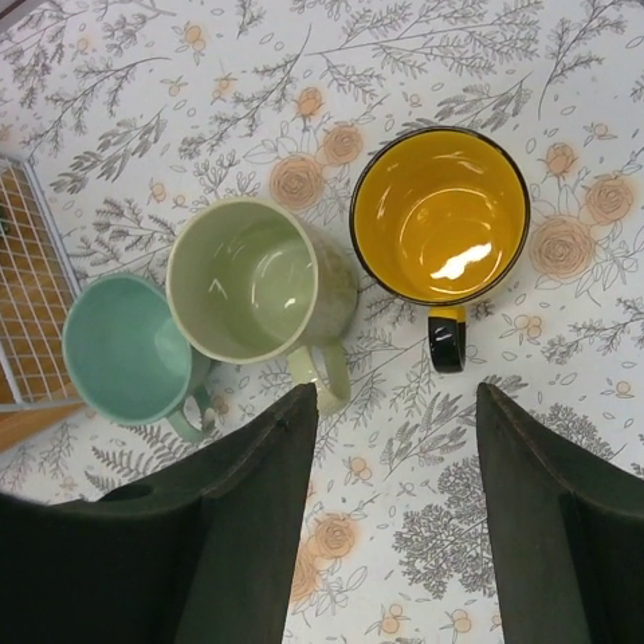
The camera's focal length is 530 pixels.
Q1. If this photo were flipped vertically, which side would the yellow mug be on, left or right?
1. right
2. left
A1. 1.

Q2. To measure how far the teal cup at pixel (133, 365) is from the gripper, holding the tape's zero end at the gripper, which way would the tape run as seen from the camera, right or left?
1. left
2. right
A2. 1.

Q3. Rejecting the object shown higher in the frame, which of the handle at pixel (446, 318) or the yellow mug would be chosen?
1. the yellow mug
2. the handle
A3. 2.

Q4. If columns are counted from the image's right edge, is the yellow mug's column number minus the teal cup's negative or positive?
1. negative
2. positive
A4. 1.

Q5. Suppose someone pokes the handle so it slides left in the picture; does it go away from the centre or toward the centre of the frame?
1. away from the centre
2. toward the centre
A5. 2.

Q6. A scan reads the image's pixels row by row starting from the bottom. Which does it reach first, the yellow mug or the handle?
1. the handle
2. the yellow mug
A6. 1.

